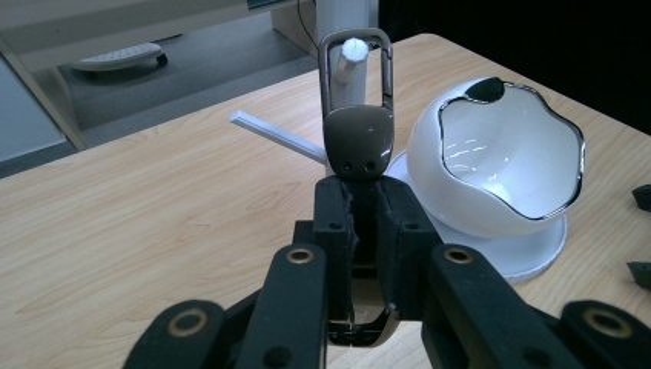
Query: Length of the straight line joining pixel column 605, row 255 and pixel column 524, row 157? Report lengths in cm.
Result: Going straight from pixel column 605, row 255 to pixel column 524, row 157 covers 10.8 cm.
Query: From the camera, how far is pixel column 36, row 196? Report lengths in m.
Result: From where the picture was taken, pixel column 36, row 196 is about 0.340 m away.
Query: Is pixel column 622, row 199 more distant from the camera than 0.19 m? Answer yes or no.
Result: yes
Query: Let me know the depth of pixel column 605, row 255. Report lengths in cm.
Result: In camera coordinates, pixel column 605, row 255 has a depth of 28.6 cm.
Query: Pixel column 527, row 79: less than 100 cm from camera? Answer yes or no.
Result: yes
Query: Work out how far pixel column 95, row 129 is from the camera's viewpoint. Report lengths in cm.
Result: Looking through the camera, pixel column 95, row 129 is about 129.9 cm away.
